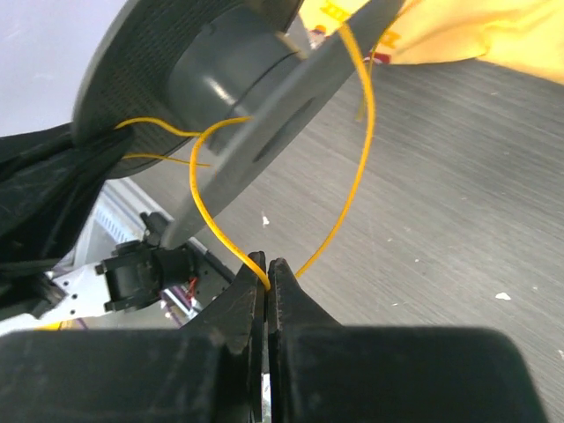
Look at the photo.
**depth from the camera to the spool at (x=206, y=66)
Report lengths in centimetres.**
19.4 centimetres or so.

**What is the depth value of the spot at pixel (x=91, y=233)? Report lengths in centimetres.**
I'd say 75.8 centimetres.

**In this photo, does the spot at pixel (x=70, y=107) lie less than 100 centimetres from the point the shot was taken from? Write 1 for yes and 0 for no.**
1

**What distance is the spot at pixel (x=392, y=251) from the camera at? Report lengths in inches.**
Roughly 16.2 inches.

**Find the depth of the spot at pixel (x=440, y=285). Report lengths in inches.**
It's 15.2 inches away.

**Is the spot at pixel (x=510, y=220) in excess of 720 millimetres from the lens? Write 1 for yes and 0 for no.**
0

